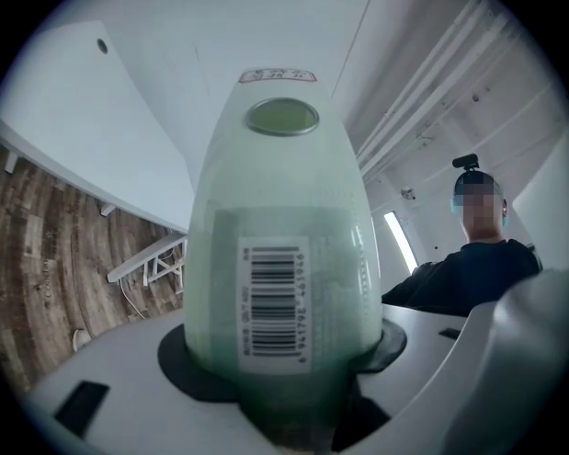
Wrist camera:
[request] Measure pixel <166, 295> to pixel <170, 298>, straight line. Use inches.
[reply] Approx. 1.7 in.
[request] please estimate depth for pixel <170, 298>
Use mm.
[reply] Approx. 881 mm.
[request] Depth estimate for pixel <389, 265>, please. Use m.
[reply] Approx. 2.258 m.
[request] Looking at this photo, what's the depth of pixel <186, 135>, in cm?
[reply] Approx. 75.2 cm.
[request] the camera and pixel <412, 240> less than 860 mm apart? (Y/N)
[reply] N.
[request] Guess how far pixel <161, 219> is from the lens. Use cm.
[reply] Approx. 32.7 cm.
